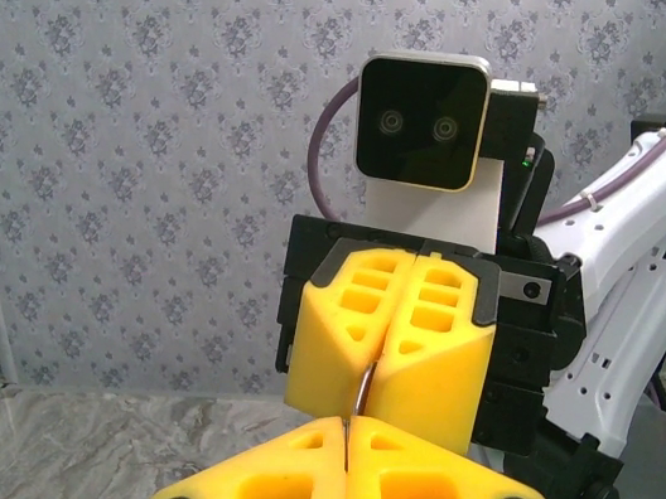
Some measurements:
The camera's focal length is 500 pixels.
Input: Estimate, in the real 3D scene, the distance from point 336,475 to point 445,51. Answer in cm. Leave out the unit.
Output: 65.3
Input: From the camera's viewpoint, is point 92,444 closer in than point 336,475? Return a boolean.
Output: false
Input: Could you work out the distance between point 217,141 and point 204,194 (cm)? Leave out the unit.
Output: 7.8
